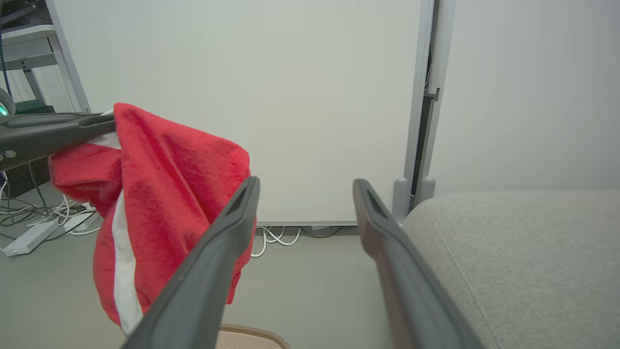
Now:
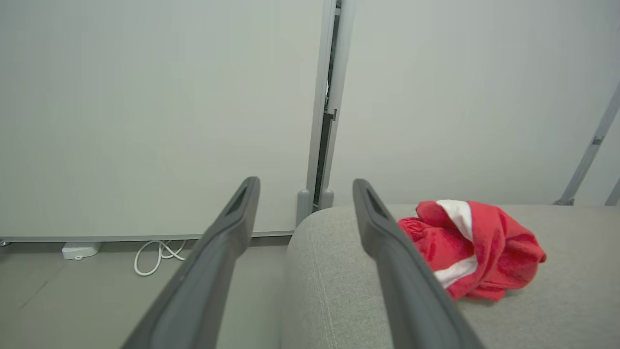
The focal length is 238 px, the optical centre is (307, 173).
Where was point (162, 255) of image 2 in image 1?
[266, 239]
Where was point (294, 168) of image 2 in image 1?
[391, 156]
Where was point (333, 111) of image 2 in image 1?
[435, 91]
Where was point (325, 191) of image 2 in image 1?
[425, 179]
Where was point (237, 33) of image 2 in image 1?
[334, 23]
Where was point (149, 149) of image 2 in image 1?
[257, 144]
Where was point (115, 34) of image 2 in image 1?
[228, 44]
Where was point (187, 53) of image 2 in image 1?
[288, 51]
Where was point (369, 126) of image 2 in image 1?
[479, 104]
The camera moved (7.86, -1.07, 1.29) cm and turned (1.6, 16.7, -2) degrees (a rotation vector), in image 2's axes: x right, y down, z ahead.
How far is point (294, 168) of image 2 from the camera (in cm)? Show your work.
Match in image 1: (391, 156)
Lens distortion: small
With the camera's turn undone = (391, 156) rotated by (-1.6, -16.7, 2) degrees = (319, 165)
Parallax in x = 319 − 294 = 25 px
Pixels from centre = 319 − 307 = 12 px
Depth = (focal length × move right − pixels from centre × move ahead) ÷ parallax = (238 × 7.86 − 12 × 1.29) ÷ 25 = (1870.68 − 15.48) ÷ 25 = 1855.2 ÷ 25 = 74.2 cm
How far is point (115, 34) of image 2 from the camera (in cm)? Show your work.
Match in image 1: (228, 44)
Lens distortion: too large to triangulate
Depth ≈ 51.8 cm
